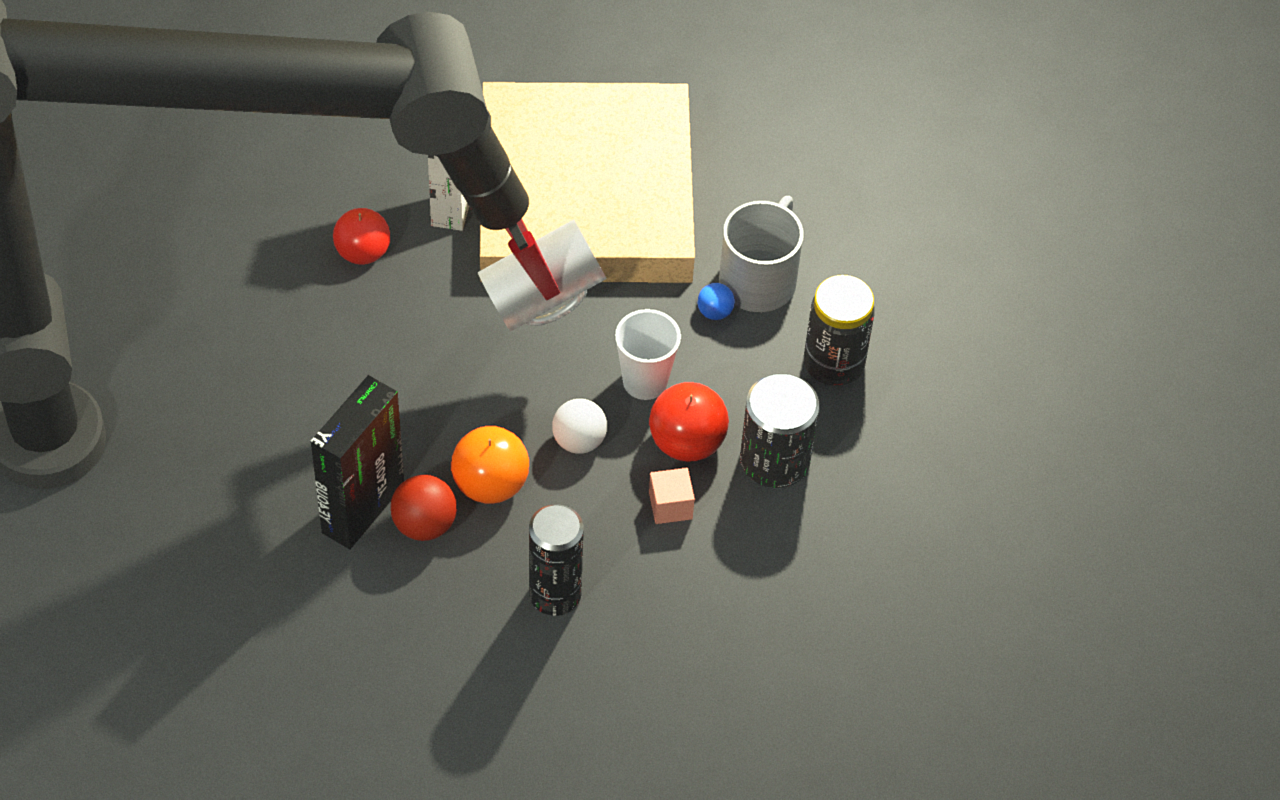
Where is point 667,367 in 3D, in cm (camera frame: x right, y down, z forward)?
(2.9, -3.4, 279.8)

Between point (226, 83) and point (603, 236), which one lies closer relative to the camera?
point (226, 83)

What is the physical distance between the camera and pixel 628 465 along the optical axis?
279.7 centimetres

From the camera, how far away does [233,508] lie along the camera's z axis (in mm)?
2751

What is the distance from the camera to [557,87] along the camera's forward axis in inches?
119.16

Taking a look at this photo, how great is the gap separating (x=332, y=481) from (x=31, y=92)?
0.523 meters

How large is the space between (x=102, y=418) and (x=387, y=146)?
48.1 centimetres

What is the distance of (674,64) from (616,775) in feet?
3.004

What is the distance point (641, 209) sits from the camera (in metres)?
2.932

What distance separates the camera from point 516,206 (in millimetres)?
2627

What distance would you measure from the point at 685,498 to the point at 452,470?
0.240 m

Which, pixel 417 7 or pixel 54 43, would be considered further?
pixel 417 7

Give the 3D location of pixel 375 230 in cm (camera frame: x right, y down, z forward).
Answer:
(-28.6, -18.3, 289.5)

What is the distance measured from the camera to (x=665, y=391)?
9.109 ft

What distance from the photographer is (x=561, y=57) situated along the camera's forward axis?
10.212 feet

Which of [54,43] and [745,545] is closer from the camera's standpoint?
[54,43]

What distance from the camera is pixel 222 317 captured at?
2887 mm
